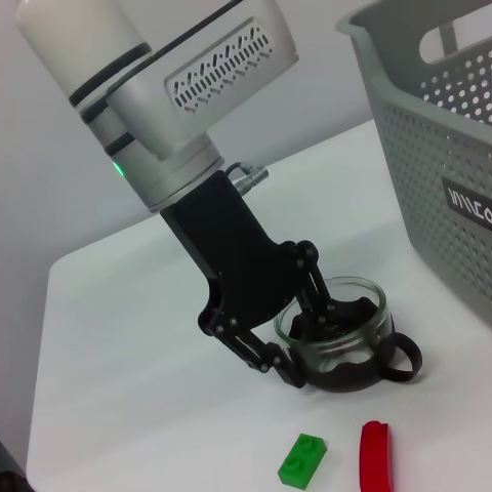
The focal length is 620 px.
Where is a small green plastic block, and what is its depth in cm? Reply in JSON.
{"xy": [301, 461], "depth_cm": 36.4}
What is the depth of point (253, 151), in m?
0.82
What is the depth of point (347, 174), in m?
0.69
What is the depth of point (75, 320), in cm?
64.5
